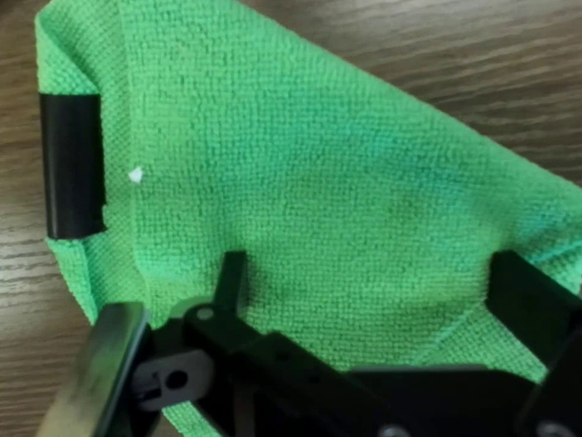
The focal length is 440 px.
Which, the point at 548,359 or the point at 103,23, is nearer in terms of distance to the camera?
the point at 548,359

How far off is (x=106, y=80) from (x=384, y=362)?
13.7 cm

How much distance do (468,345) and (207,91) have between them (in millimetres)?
124

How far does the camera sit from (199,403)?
114 mm

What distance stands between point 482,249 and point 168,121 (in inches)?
4.47

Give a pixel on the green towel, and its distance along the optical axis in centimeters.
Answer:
[294,152], 14.9 centimeters

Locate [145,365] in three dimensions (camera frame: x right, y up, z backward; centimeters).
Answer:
(-3.4, -3.4, -10.4)

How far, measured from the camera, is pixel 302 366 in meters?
0.087

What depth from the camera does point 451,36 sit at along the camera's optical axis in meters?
0.142

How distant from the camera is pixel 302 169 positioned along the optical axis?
15.1 centimetres

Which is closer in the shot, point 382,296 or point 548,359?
point 548,359

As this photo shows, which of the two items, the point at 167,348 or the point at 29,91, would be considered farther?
the point at 29,91

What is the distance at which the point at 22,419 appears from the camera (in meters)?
0.199

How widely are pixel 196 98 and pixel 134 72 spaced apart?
2.2cm

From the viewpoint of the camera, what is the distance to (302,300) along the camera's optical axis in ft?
0.526

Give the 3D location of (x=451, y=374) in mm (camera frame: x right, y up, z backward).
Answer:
(34, -33, -93)

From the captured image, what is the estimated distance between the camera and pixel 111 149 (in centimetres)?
15.7

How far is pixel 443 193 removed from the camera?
14.6 cm
